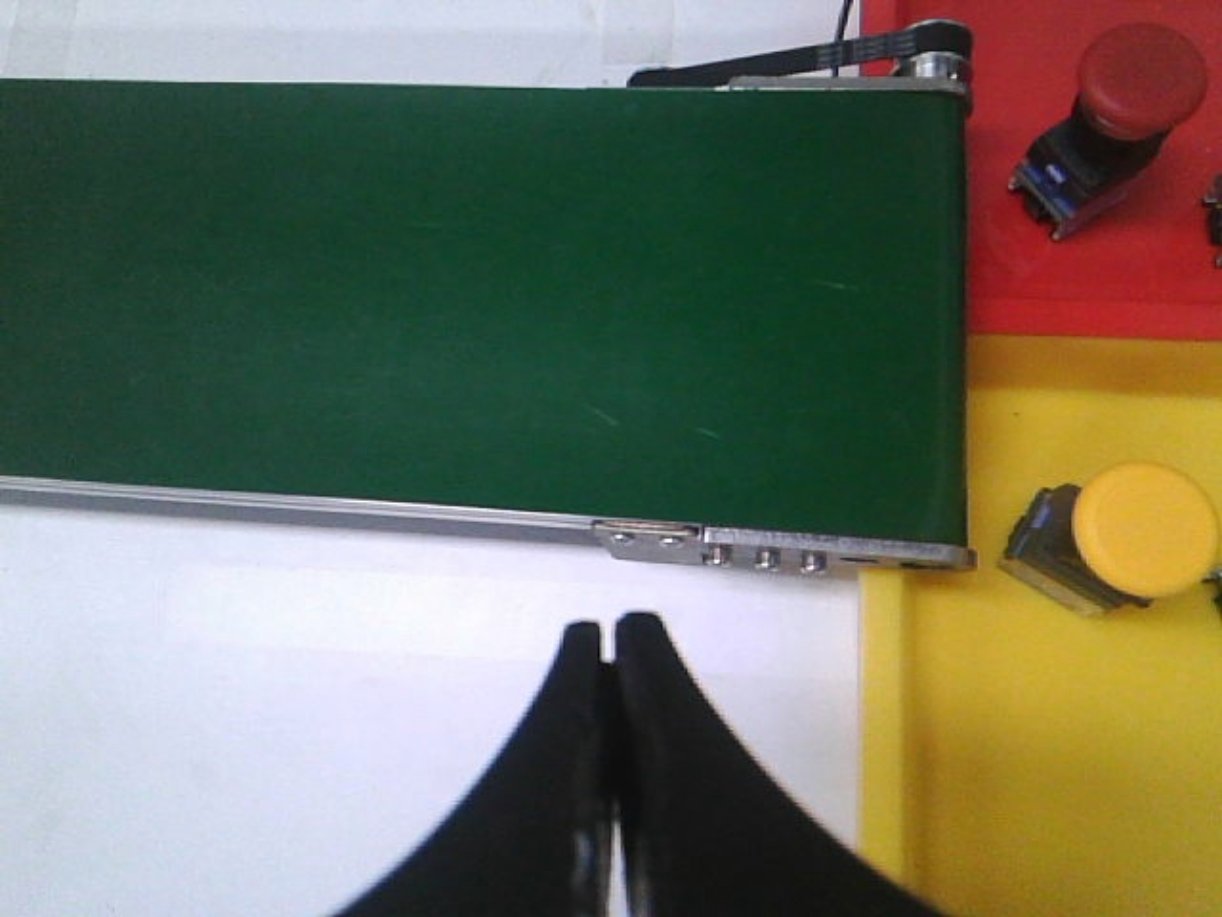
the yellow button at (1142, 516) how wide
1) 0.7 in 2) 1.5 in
2
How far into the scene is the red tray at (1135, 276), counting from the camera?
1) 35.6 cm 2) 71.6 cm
1
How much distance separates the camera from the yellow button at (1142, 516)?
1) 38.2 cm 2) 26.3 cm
2
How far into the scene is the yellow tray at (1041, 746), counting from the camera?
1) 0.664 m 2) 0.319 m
2
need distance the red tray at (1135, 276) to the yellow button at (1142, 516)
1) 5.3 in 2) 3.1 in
1
